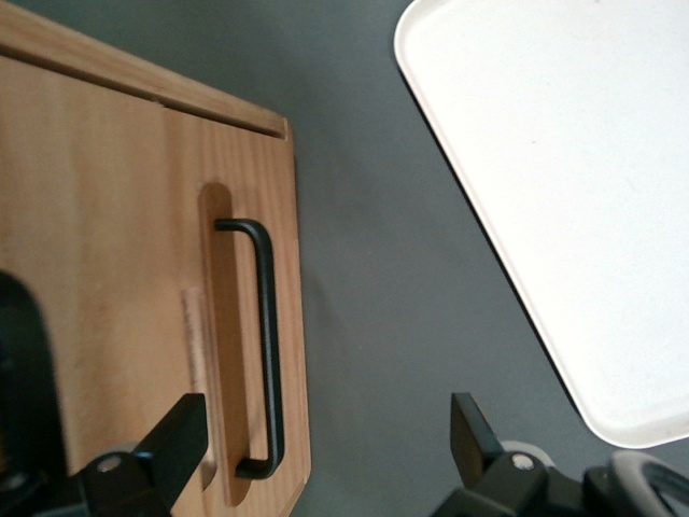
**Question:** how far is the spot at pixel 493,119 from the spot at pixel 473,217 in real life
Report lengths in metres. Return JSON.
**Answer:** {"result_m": 0.076}

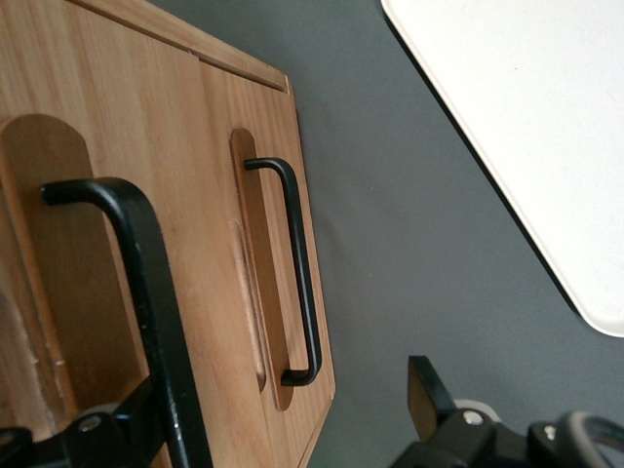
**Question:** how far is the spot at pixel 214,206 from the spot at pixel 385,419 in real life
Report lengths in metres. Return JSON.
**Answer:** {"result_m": 0.333}

